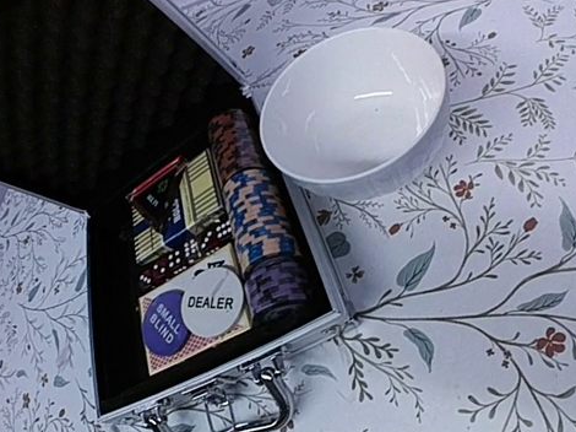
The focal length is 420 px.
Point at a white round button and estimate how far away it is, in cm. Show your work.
Location: (212, 301)
Edge pixels: (212, 268), (212, 336)
Apparent size = 336 - 268 = 68 px
True size ≈ 4.6 cm
Depth = focal length · true size / apparent size = 420 · 4.6 / 68 = 28.4 cm
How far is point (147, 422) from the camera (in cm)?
26.5
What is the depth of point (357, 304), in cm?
24.8
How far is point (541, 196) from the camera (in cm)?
20.7
